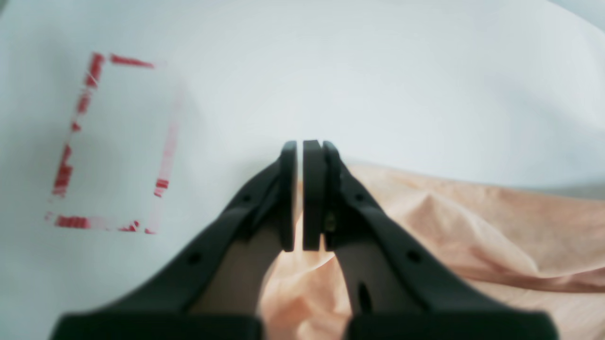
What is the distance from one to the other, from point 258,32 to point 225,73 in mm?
63

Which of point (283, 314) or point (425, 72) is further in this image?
point (425, 72)

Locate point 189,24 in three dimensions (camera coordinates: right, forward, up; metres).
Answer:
(-0.122, 0.265, 0.154)

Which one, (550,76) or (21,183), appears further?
(550,76)

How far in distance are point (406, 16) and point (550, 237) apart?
284 millimetres

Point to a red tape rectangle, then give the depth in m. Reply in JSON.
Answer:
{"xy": [64, 170], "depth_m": 0.207}

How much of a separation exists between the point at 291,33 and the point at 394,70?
0.120 meters

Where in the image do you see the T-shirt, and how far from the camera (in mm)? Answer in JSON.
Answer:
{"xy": [472, 222], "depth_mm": 228}

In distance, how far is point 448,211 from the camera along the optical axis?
0.230 meters

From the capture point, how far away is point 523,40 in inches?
12.70

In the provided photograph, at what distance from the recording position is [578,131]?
28.7 centimetres

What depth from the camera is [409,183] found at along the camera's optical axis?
0.791 feet

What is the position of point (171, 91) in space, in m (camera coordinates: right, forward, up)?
(-0.127, 0.240, 0.076)

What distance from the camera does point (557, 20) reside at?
0.343m

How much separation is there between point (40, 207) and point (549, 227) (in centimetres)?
44.7

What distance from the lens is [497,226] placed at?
0.783ft

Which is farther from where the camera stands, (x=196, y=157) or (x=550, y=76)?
(x=550, y=76)

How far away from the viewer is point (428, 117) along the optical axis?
0.267 metres

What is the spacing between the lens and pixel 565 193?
25.9 cm
